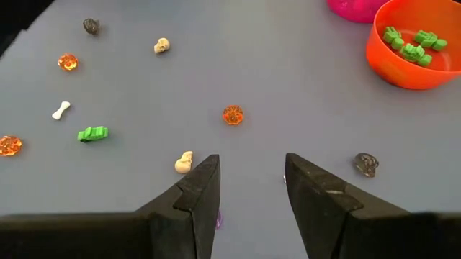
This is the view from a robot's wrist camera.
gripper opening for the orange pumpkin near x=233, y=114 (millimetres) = 24
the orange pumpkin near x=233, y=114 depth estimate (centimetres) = 27
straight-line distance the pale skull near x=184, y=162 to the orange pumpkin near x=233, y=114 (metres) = 0.08
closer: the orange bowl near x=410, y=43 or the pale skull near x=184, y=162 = pale skull
